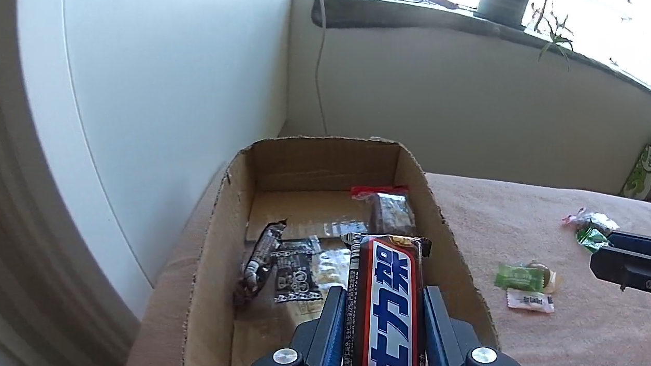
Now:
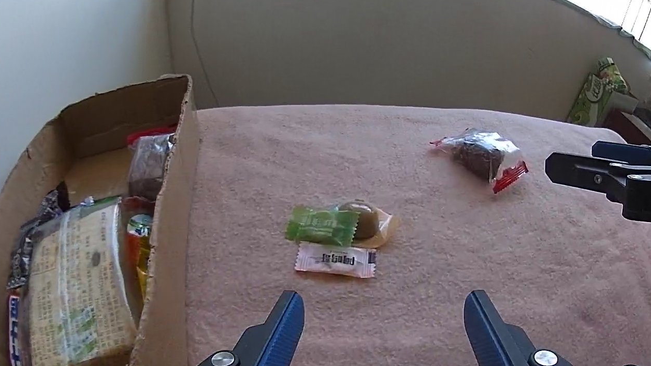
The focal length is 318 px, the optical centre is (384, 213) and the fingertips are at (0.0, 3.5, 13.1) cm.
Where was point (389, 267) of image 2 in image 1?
[558, 306]
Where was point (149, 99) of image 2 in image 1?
[355, 154]
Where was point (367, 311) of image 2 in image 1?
[553, 333]
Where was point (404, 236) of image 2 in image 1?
[562, 286]
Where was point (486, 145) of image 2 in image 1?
[601, 224]
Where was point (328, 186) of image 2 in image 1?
[509, 249]
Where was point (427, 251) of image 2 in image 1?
[576, 297]
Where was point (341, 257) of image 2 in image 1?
[535, 299]
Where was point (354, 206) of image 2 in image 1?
[535, 265]
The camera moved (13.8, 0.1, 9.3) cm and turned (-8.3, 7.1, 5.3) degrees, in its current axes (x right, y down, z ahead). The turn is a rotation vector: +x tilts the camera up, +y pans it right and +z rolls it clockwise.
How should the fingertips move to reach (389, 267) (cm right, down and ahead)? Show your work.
In image 1: (558, 306)
Lens distortion: too large to triangulate
Depth by eye ≈ 20.1 cm
Right of the camera = (x - centre x) × depth / focal length = (389 - 384) × 20.1 / 318 = 0.3 cm
Down from the camera = (y - centre y) × depth / focal length = (267 - 213) × 20.1 / 318 = 3.4 cm
From the fingertips = (right, down, depth) - fingertips = (0.3, 3.4, 20.1) - (0.0, 3.5, 13.1) = (0.3, -0.1, 7.0) cm
Between the fingers? no
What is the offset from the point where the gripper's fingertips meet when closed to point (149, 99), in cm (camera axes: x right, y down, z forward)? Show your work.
In image 1: (355, 154)
Lens distortion: too large to triangulate
Depth by eye ≈ 21.7 cm
Right of the camera ≈ -21.3 cm
Down from the camera ≈ -10.4 cm
From the fingertips = (right, down, depth) - fingertips = (-21.3, -10.4, 21.7) - (0.0, 3.5, 13.1) = (-21.3, -13.9, 8.6) cm
Between the fingers? no
